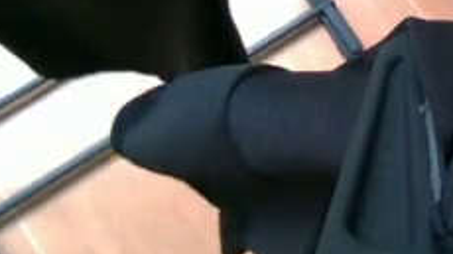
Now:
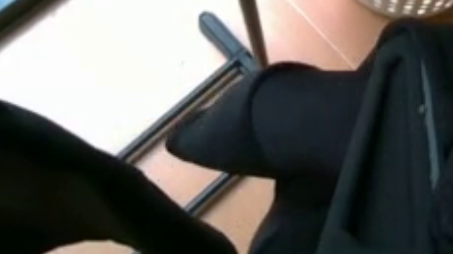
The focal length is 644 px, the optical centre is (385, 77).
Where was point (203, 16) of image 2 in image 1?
out of view
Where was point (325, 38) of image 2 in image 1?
out of view
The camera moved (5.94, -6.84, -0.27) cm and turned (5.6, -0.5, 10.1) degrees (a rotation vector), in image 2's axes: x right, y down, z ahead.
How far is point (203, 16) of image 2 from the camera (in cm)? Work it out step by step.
In image 1: out of view, so can't triangulate
Depth by eye ≈ 127.6 cm
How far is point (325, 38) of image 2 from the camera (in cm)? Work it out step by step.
In image 1: out of view, so can't triangulate
Depth by eye ≈ 133.1 cm
